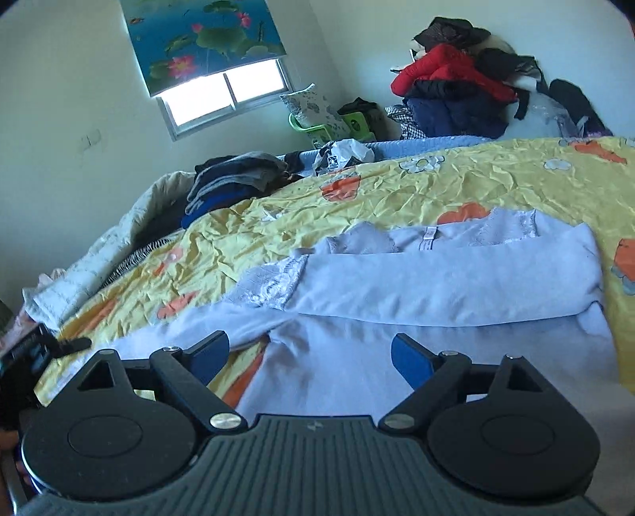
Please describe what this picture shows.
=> A robotic gripper is positioned before a bed on which a pale garment is spread out, with piles of clothing nearby and a window in the background.
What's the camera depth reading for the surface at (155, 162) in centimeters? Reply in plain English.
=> The distance between the lens and the surface at (155, 162) is 179.2 centimetres.
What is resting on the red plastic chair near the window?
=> The plastic chair near the window is green rather than red, and a patterned cushion is resting on it.
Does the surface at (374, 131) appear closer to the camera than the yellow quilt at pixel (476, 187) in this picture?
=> no
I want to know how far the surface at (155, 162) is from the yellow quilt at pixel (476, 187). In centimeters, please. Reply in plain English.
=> The Euclidean distance from the surface at (155, 162) to the yellow quilt at pixel (476, 187) measures 204.3 centimetres.
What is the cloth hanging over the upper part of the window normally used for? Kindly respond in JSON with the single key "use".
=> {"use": "covering a window to block light and provide privacy"}
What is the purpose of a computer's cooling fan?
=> A cooling fan moves air through the computer to carry heat away from its components.
